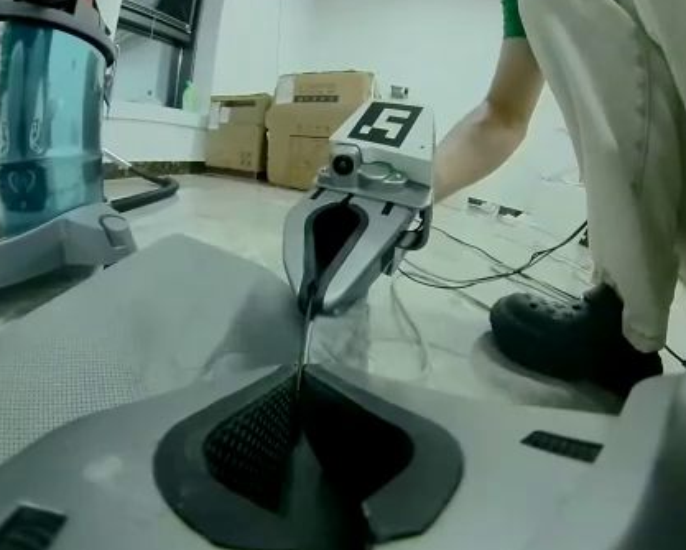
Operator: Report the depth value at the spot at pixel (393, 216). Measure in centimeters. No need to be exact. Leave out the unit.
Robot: 19
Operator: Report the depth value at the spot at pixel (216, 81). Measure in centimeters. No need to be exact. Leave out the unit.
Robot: 126
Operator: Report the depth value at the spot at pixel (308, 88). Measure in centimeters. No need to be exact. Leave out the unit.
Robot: 108
